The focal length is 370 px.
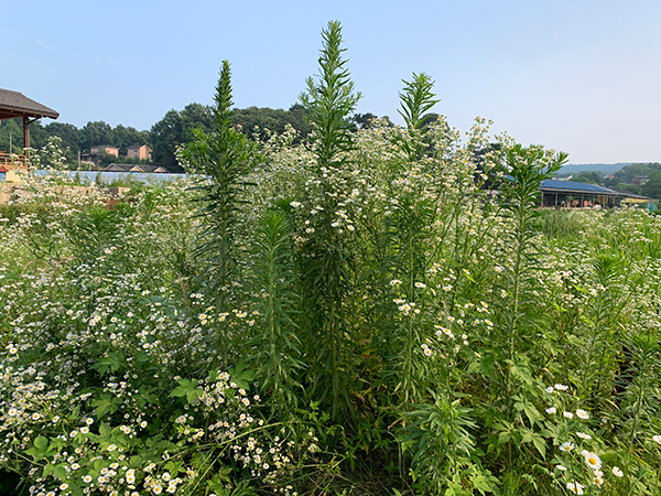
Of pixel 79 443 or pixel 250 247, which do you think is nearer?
pixel 79 443

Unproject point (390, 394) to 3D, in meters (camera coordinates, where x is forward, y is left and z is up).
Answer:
(2.41, -0.39, -0.95)

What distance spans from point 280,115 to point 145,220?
5241cm

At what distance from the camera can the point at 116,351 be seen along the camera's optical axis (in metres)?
2.57

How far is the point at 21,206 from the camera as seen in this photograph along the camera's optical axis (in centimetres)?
896

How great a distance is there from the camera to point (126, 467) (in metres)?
1.96

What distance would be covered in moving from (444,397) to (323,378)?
0.86 meters

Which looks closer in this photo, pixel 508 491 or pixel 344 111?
pixel 508 491

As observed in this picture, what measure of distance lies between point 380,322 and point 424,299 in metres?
0.37

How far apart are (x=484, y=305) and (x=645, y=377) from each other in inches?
41.1

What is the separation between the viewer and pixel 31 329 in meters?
2.85

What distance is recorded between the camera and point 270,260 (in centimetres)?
216

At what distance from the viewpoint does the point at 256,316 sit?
2471mm

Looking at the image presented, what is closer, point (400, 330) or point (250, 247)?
point (400, 330)

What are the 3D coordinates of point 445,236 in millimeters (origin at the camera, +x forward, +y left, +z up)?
(2988, -933, 94)

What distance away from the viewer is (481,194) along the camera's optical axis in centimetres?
329

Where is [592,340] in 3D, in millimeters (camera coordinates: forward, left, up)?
(2398, -1701, -598)

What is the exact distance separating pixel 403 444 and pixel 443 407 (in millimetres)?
361

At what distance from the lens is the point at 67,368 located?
2.52 metres

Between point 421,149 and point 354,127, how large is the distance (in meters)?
0.58

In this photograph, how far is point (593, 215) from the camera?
7453 mm
